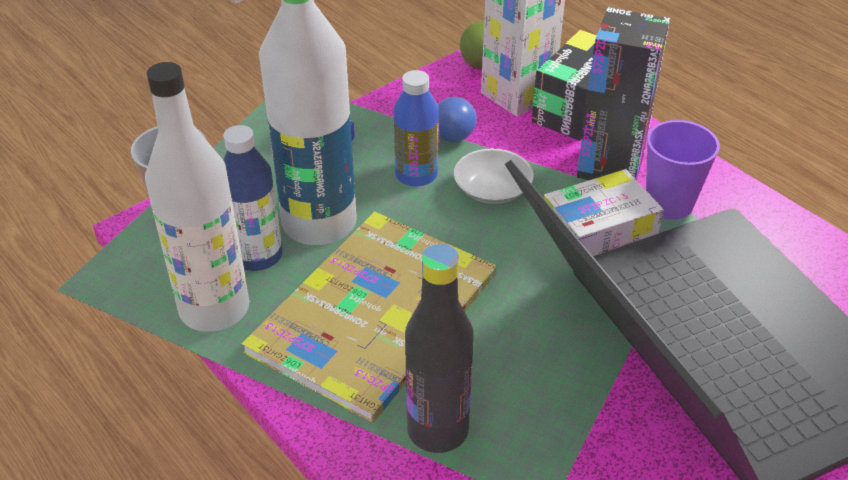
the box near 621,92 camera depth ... 114 cm
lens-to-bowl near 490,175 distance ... 124 cm
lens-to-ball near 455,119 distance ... 126 cm
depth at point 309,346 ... 103 cm
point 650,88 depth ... 113 cm
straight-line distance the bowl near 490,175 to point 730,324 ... 35 cm
